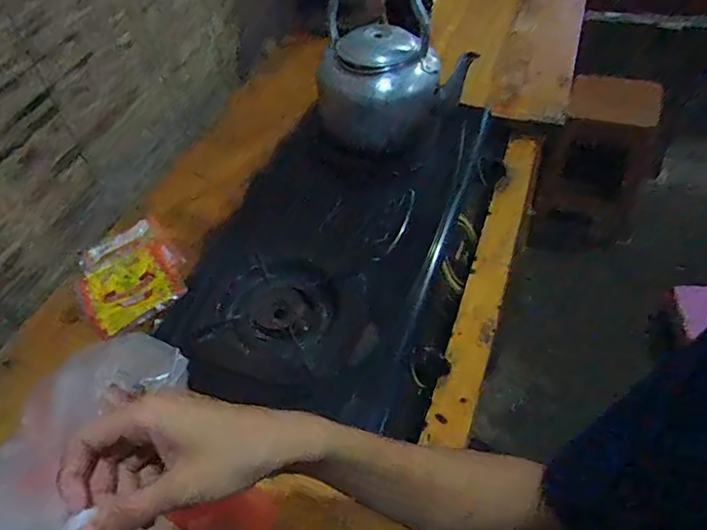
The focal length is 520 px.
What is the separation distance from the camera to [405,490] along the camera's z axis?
0.35m

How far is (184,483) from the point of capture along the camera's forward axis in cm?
30.4

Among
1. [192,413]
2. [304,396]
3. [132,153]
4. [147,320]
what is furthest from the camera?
[132,153]

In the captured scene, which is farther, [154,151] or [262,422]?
[154,151]

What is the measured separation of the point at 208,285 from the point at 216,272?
2.2 centimetres

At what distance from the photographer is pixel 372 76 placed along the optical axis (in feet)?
2.71

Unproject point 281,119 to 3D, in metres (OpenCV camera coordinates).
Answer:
(-0.149, -0.300, 1.075)

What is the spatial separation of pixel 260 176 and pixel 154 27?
1.095 feet

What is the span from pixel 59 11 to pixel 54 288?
41.9cm

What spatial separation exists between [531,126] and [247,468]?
91.2cm

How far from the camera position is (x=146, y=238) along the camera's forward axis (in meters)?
0.87

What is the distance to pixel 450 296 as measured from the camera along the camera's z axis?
0.80 meters

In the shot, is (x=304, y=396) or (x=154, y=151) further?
(x=154, y=151)

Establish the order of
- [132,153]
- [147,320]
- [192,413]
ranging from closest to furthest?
[192,413] < [147,320] < [132,153]

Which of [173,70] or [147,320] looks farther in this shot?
[173,70]

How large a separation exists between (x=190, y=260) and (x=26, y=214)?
24.9 cm

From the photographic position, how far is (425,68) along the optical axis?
84.2 cm

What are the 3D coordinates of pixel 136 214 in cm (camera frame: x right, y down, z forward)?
(-40.0, -9.3, 96.2)

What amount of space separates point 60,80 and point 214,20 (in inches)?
18.87

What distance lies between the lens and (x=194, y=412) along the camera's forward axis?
320 mm

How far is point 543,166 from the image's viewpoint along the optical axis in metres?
1.05

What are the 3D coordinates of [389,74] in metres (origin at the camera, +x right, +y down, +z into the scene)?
(0.057, -0.301, 0.825)

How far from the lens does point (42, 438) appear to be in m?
0.57
